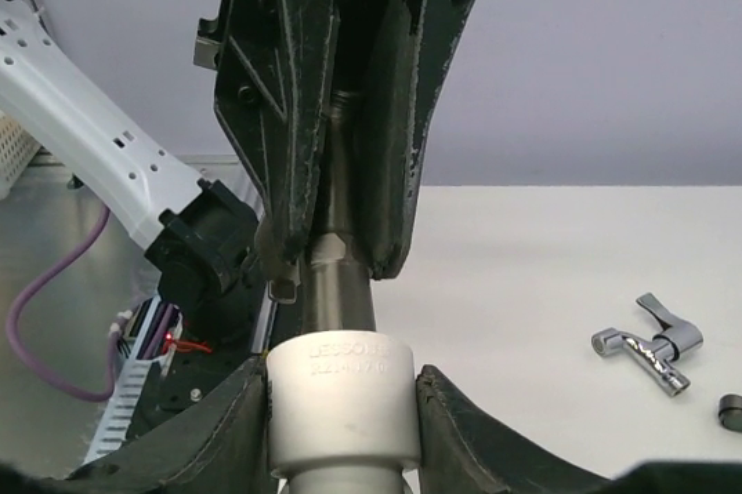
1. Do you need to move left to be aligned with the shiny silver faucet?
no
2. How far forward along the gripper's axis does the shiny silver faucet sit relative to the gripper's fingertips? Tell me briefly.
Something like 8.0 in.
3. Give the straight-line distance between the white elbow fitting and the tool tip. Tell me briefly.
The fingertips are 1.5 in from the white elbow fitting.
